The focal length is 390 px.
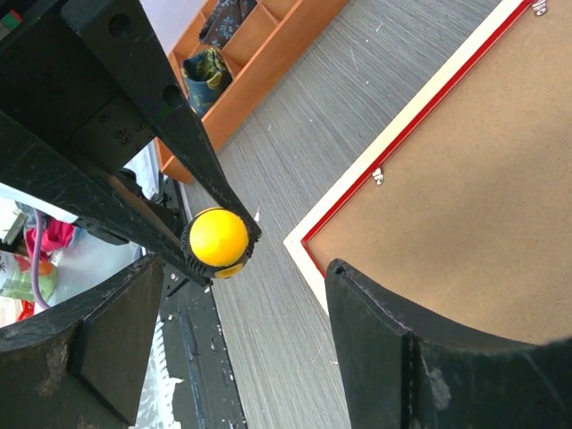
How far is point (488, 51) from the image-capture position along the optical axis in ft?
1.050

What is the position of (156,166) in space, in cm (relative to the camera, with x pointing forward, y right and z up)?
(66.5, -22.8, 8.4)

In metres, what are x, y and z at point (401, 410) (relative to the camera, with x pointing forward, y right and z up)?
(0.079, 0.023, -0.039)

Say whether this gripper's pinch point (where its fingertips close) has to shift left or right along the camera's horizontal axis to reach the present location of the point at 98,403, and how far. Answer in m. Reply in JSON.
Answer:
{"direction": "left", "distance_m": 0.026}

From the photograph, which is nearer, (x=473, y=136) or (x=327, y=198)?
(x=473, y=136)

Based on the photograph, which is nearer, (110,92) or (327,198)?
(110,92)

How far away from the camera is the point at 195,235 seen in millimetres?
137

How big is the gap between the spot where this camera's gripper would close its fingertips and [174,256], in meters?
0.039

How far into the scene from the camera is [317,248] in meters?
0.368

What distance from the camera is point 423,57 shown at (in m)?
0.371

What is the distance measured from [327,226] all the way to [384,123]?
4.39 inches

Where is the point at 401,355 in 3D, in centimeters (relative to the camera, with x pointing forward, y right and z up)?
(7.9, 2.3, -2.8)

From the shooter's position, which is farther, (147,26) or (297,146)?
(297,146)

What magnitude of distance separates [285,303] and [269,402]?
92 mm

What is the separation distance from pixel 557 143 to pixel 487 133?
4.4 cm

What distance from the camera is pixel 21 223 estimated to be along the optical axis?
4.096 feet

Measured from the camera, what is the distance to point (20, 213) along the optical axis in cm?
120.5

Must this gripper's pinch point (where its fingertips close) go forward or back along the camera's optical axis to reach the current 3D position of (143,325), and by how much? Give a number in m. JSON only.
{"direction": "back", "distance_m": 0.027}

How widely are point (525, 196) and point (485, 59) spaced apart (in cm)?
12.1

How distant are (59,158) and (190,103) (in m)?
0.423

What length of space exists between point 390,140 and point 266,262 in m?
0.177

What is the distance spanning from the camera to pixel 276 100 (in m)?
0.504

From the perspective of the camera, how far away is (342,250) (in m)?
0.349

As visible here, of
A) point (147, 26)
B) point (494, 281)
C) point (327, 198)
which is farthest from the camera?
point (327, 198)

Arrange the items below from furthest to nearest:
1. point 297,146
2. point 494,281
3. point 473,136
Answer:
1. point 297,146
2. point 473,136
3. point 494,281

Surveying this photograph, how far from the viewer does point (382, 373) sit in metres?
0.090

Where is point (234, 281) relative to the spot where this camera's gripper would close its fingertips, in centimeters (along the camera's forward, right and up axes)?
(29.7, -4.3, -5.7)
